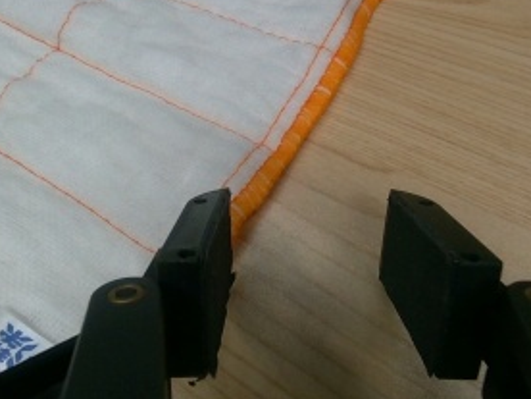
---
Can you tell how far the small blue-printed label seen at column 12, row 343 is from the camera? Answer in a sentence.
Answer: The small blue-printed label seen at column 12, row 343 sits about 105 mm away.
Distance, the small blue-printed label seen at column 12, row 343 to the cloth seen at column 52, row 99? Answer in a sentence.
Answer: It's about 83 mm.
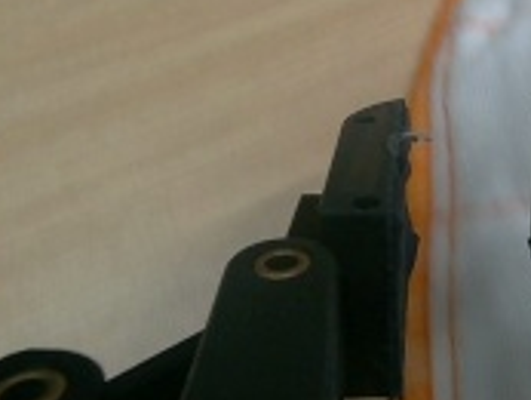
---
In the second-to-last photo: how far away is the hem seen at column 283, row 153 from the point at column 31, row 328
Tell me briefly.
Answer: Best guess: 86 mm.
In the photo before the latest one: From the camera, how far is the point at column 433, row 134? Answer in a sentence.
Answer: It's 135 mm away.
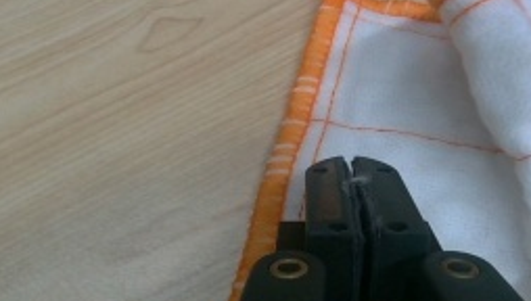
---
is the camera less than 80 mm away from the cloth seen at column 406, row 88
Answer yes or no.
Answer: no
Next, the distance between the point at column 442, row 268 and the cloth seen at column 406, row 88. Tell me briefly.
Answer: About 71 mm apart.
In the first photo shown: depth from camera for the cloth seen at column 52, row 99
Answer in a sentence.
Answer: The depth is 146 mm.
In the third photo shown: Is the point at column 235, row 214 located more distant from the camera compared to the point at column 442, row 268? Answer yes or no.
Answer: yes
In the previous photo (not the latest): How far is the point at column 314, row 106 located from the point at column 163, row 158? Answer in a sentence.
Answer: My estimate is 36 mm.
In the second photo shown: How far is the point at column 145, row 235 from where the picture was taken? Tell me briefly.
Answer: 150 mm from the camera.
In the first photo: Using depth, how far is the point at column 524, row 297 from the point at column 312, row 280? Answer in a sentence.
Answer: It's about 56 mm.
